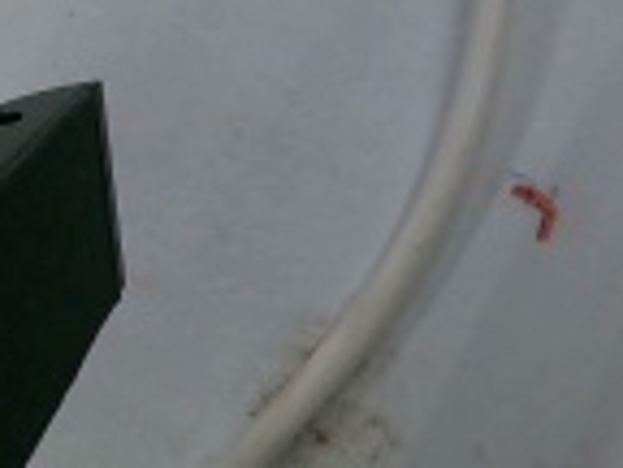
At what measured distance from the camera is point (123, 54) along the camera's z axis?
7.16 inches

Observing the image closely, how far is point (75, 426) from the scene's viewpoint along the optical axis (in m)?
0.176

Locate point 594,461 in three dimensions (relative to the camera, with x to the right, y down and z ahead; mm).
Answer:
(50, 39, 165)

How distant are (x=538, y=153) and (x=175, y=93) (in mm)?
69

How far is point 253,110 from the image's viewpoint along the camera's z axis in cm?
17.8

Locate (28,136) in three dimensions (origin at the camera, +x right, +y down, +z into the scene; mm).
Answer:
(-27, -10, 92)

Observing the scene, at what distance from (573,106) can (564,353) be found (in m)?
0.045

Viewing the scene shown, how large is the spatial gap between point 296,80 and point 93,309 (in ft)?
0.270

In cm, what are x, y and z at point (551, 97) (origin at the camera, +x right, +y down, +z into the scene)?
(4.5, -2.5, 17.1)

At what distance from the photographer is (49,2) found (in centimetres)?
18.5

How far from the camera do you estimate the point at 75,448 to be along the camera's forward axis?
0.176 m

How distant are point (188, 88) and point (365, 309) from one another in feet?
0.176

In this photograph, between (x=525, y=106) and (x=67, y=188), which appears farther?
(x=525, y=106)

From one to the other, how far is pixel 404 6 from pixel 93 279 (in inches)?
3.70

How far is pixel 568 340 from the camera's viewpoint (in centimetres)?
16.7

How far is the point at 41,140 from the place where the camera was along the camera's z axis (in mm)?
93

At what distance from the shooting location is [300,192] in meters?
0.175

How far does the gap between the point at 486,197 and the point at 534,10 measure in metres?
0.037

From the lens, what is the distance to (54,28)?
18.4 centimetres

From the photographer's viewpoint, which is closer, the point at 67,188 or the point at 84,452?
the point at 67,188

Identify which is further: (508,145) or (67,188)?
(508,145)
